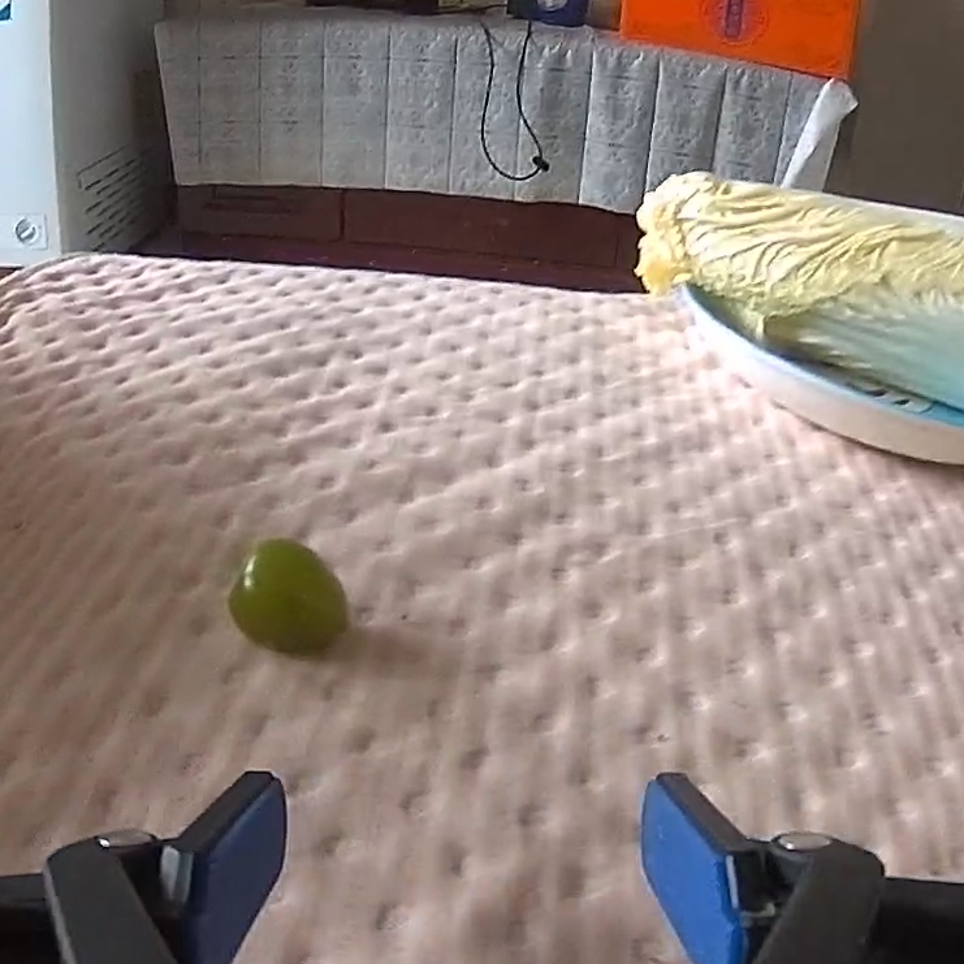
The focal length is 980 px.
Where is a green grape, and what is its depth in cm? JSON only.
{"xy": [284, 600], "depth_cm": 23.2}
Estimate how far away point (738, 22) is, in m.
1.415
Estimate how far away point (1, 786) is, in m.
0.193
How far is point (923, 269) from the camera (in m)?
0.354
